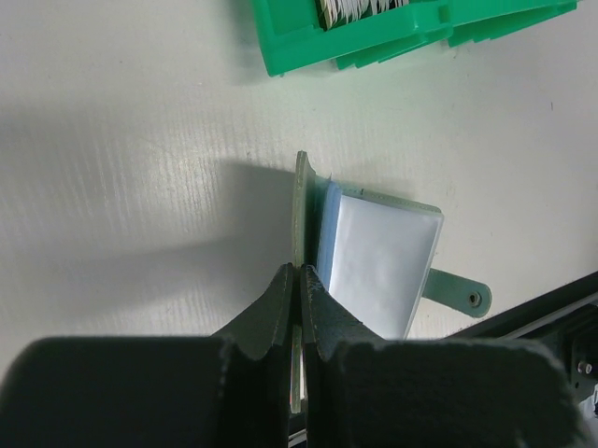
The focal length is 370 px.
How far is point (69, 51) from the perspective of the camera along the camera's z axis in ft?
0.511

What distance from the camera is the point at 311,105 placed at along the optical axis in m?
0.207

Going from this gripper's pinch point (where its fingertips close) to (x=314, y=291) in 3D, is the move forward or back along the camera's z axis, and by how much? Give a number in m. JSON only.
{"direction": "back", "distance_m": 0.040}

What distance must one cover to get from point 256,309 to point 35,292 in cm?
12.7

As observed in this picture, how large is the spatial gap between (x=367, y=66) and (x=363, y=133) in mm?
39

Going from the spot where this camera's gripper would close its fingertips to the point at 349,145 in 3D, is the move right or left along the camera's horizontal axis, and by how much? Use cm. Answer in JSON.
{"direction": "right", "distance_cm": 3.6}

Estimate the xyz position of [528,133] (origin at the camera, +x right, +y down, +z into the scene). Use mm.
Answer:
(189, -79, 288)

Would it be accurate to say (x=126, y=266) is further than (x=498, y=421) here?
Yes

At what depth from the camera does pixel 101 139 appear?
16.7 cm

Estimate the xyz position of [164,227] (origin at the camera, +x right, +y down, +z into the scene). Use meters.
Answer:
(-0.064, -0.002, 0.185)

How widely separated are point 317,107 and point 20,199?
0.151 metres

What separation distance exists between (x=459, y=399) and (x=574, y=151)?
0.382m

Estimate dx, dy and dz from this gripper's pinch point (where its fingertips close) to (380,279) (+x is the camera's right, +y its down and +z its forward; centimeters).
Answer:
(4.4, 0.6, 2.9)

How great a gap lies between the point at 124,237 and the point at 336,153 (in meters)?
0.124

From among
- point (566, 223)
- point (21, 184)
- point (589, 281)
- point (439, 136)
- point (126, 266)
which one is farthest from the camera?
point (589, 281)

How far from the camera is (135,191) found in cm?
17.6

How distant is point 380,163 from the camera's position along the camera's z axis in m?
0.232

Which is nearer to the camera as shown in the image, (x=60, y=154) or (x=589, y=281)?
(x=60, y=154)

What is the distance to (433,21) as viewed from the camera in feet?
0.453

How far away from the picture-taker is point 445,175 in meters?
0.256

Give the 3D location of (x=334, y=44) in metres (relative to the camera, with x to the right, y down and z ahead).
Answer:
(0.017, -0.077, 0.149)

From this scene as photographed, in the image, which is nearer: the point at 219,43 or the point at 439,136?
the point at 219,43

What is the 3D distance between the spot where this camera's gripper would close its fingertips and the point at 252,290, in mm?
66

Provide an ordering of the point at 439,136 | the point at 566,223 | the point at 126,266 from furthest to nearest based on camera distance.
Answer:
the point at 566,223 > the point at 439,136 > the point at 126,266

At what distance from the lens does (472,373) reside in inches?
1.25

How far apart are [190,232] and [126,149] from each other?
1.95 inches

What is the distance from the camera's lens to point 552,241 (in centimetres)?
32.3
